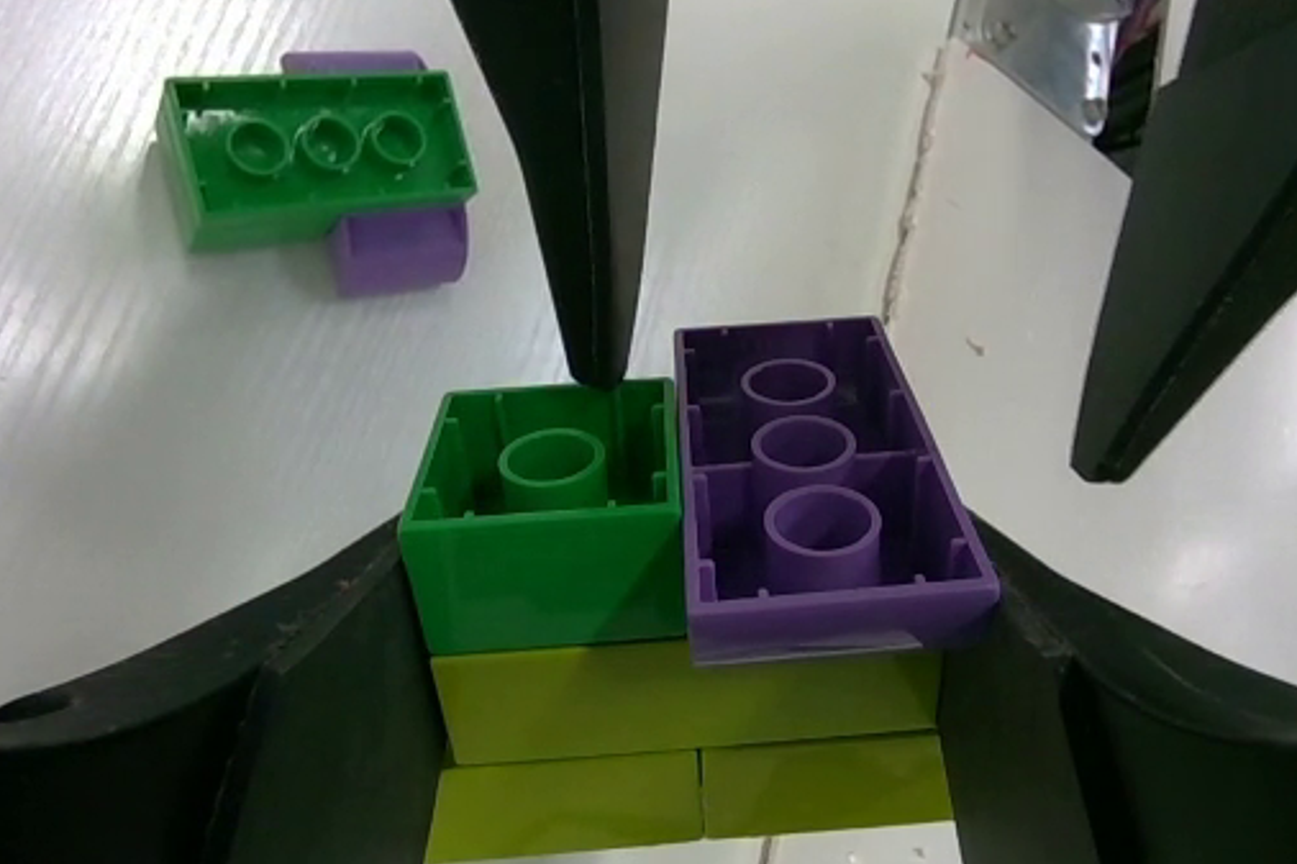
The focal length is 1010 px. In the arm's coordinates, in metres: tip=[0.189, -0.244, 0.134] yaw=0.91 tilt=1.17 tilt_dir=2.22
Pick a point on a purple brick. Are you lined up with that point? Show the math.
Purple brick: at (813, 475)
Where the gripper would land if it went straight down: (694, 523)
Gap right in the picture ≈ 0.000 m
Gap up in the picture ≈ 0.002 m
Picture right, in the arm's axes = (cos(yaw), sin(yaw)) = (cos(0.91), sin(0.91)) = (0.614, 0.790)
Picture up, in the arm's axes = (-sin(yaw), cos(yaw)) = (-0.790, 0.614)
Move = gap right × picture right + gap up × picture up = 0.000 × (0.614, 0.790) + 0.002 × (-0.790, 0.614) = (-0.002, 0.001) m
Goal = tip + move = (0.189, -0.244) + (-0.002, 0.001) = (0.187, -0.243) m
Distance to move = √((-0.002)² + 0.001²) = 0.002 m
Lined up (within 0.02 m)? 0.002 < 0.02, so yes
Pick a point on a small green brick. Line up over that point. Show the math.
Small green brick: at (542, 511)
Where the gripper would land if it went straight down: (694, 523)
Gap right in the picture ≈ -0.028 m
Gap up in the picture ≈ -0.001 m
Picture right, in the arm's axes = (cos(yaw), sin(yaw)) = (cos(0.91), sin(0.91)) = (0.614, 0.790)
Picture up, in the arm's axes = (-sin(yaw), cos(yaw)) = (-0.790, 0.614)
Move = gap right × picture right + gap up × picture up = -0.028 × (0.614, 0.790) + (-0.001) × (-0.790, 0.614) = (-0.016, -0.023) m
Goal = tip + move = (0.189, -0.244) + (-0.016, -0.023) = (0.173, -0.267) m
Distance to move = √((-0.016)² + (-0.023)²) = 0.028 m
Lined up to begin with (within 0.02 m)? 0.028 ≥ 0.02, so no
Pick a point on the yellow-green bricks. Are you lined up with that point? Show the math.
Yellow-green bricks: at (677, 711)
Where the gripper would land if it went straight down: (694, 523)
Gap right in the picture ≈ -0.009 m
Gap up in the picture ≈ -0.026 m
Picture right, in the arm's axes = (cos(yaw), sin(yaw)) = (cos(0.91), sin(0.91)) = (0.614, 0.790)
Picture up, in the arm's axes = (-sin(yaw), cos(yaw)) = (-0.790, 0.614)
Move = gap right × picture right + gap up × picture up = -0.009 × (0.614, 0.790) + (-0.026) × (-0.790, 0.614) = (0.015, -0.023) m
Goal = tip + move = (0.189, -0.244) + (0.015, -0.023) = (0.204, -0.267) m
Distance to move = √(0.015² + (-0.023)²) = 0.027 m
Lined up (within 0.02 m)? 0.027 ≥ 0.02, so no
